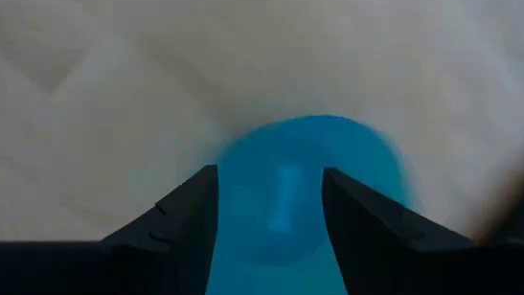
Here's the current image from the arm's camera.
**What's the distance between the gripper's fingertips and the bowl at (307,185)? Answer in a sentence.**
It's 9.7 centimeters.

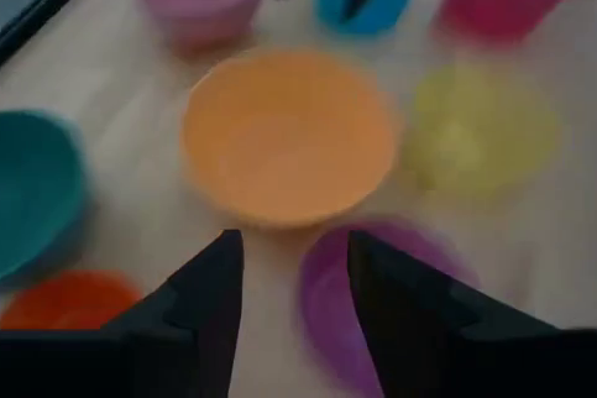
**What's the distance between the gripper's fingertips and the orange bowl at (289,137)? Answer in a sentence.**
It's 27.8 centimeters.

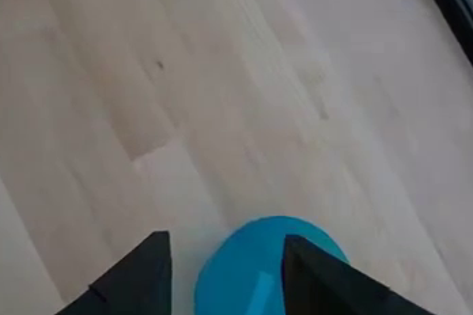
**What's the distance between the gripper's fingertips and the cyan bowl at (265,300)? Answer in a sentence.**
It's 24.4 centimeters.

